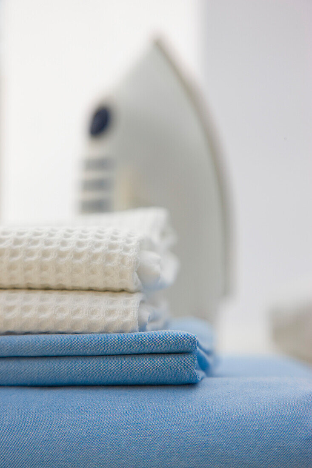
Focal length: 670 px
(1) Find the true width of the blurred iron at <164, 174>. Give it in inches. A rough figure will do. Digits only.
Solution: 5
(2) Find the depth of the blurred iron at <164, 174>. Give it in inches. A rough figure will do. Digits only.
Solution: 24
